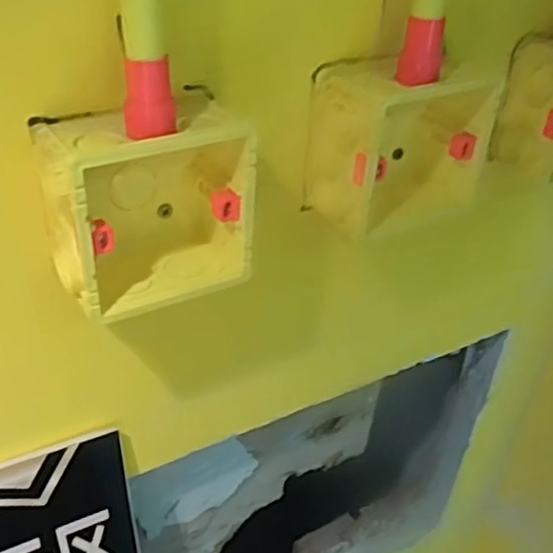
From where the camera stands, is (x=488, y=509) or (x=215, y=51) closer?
(x=215, y=51)

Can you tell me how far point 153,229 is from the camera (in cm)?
35.5

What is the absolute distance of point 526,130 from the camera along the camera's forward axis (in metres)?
0.460

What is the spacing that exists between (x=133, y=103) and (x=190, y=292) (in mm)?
95

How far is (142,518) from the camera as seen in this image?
516 mm

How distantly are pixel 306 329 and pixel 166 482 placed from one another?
172 mm

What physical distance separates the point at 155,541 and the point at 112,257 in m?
0.315

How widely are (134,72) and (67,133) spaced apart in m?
0.038

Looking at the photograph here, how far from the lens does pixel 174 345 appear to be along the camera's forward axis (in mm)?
421

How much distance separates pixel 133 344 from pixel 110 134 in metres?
0.152

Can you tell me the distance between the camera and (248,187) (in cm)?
32.2

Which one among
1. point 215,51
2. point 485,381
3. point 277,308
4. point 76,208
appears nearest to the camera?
point 76,208

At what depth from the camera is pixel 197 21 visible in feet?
1.040

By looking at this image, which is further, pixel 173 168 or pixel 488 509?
pixel 488 509

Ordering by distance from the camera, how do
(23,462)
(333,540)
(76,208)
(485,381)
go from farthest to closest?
(333,540), (485,381), (23,462), (76,208)

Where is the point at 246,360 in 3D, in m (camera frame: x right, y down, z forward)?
(-0.021, 0.057, 0.450)

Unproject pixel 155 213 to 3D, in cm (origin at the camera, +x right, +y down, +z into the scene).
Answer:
(-6.3, -3.2, 35.3)

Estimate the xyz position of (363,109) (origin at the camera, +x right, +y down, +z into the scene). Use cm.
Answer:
(4.3, -8.3, 35.0)

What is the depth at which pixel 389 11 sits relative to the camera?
36.9cm

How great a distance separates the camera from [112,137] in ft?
0.951

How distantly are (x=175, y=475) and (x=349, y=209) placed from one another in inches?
10.52

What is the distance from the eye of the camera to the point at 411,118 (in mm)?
422

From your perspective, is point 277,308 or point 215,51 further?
point 277,308
